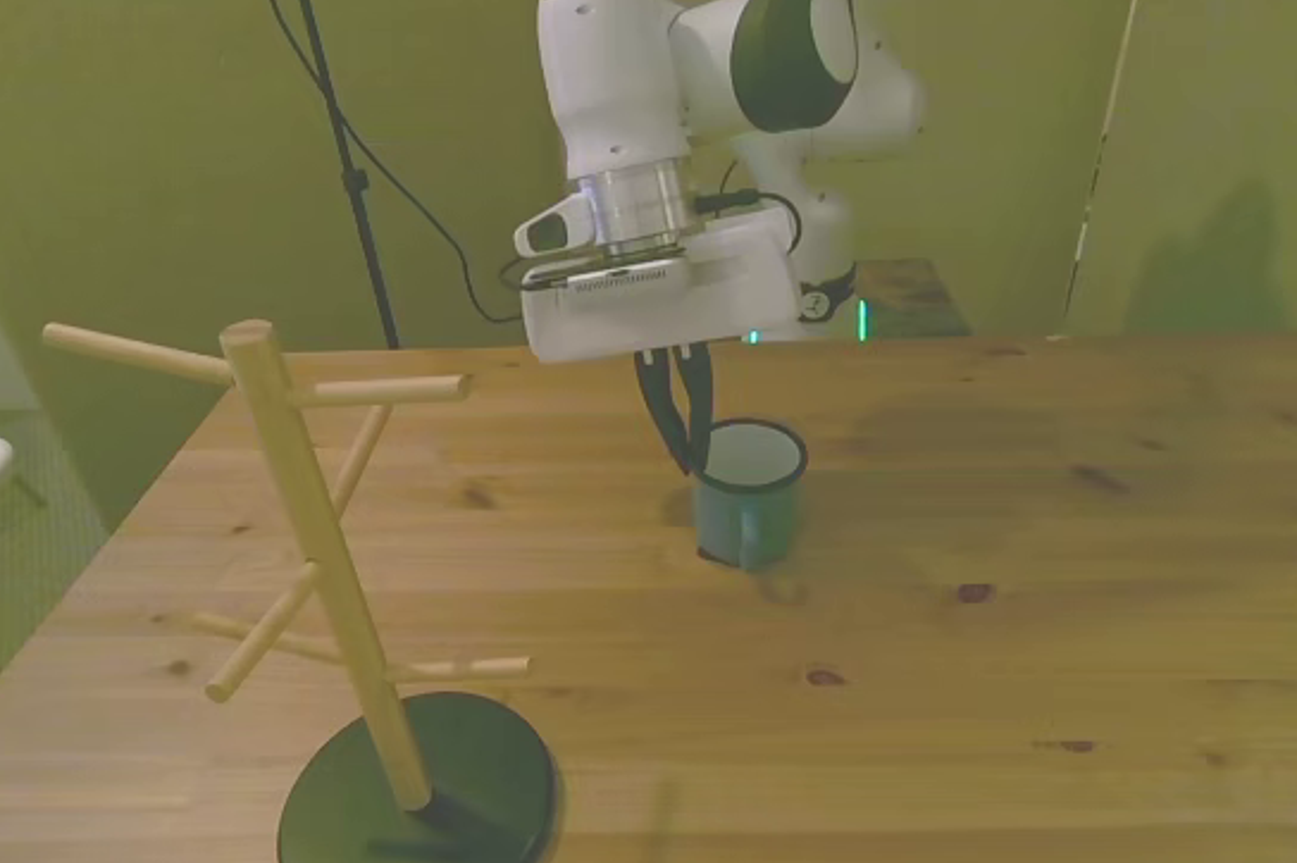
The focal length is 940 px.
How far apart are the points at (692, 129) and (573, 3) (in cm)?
12.6
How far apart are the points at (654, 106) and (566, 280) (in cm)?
13.5
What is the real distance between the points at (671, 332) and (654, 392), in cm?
5.0
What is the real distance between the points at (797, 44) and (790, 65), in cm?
1.3
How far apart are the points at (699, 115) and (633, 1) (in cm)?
9.3
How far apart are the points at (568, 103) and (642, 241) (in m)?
0.099
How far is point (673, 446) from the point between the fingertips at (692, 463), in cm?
2.3
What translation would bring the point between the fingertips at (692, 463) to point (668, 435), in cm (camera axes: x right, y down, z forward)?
-1.8, -2.2, -1.5
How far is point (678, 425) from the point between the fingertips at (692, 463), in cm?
3.5
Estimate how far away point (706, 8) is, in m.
0.638
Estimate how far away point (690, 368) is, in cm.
66.7
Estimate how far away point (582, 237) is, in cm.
62.9
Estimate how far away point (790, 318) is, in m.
0.632
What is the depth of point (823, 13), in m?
0.596
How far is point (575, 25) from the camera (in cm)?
58.3
